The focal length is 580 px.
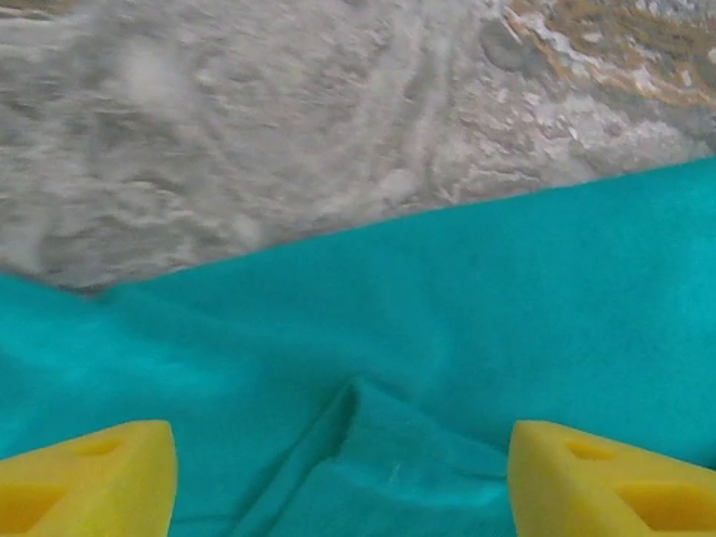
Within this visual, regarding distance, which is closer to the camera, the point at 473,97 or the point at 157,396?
the point at 157,396

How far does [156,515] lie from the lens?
8.7cm

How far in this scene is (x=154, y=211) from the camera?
146 mm

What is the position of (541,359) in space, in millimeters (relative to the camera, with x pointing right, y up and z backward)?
(46, -23, -150)

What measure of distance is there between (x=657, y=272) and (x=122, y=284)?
135mm

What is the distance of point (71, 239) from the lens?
5.67 inches

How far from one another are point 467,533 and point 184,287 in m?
0.09

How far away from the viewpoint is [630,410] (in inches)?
5.96

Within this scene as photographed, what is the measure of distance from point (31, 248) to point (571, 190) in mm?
139

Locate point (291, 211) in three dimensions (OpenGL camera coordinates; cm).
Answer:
(-1.7, 1.5, -14.9)

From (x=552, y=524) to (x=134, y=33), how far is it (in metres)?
0.14

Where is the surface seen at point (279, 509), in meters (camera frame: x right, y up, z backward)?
(-0.017, -0.052, -0.128)

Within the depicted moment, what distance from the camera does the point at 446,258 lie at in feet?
0.48

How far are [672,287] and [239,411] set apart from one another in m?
0.11

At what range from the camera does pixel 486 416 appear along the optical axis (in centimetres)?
14.7

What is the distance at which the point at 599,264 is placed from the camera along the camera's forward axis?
15.1cm

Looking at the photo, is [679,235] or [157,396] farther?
[679,235]

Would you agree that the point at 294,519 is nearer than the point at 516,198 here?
Yes

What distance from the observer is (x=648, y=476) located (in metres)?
0.07

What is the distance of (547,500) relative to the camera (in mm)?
81

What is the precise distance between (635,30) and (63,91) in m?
0.15
